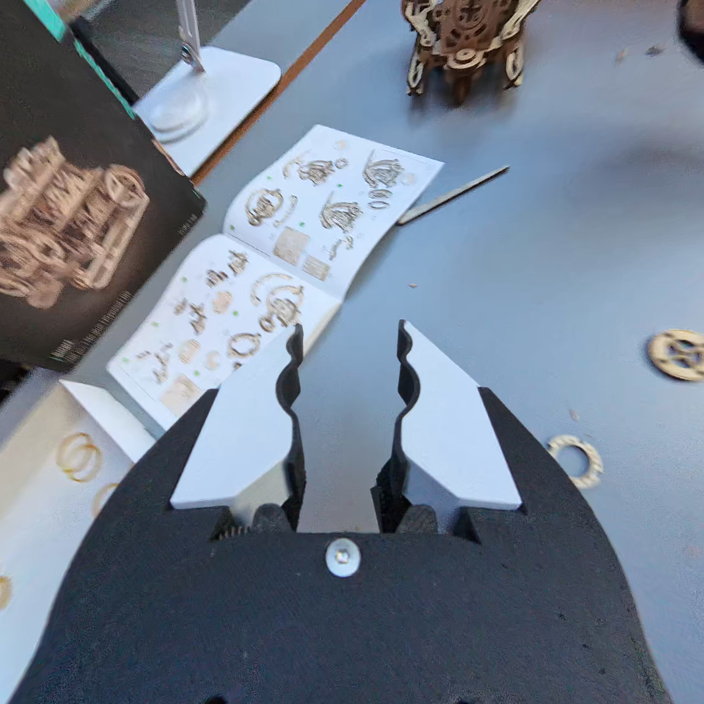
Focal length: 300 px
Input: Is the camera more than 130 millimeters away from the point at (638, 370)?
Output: yes
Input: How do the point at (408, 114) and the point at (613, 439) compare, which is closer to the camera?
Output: point at (613, 439)
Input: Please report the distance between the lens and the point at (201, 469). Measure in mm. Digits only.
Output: 69
